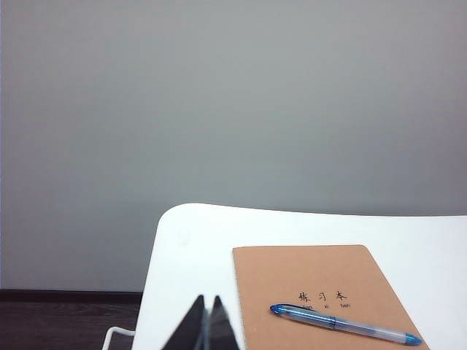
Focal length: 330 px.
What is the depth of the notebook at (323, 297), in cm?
37.6
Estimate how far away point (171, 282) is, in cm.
37.5
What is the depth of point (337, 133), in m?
0.811
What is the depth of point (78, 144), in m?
0.788
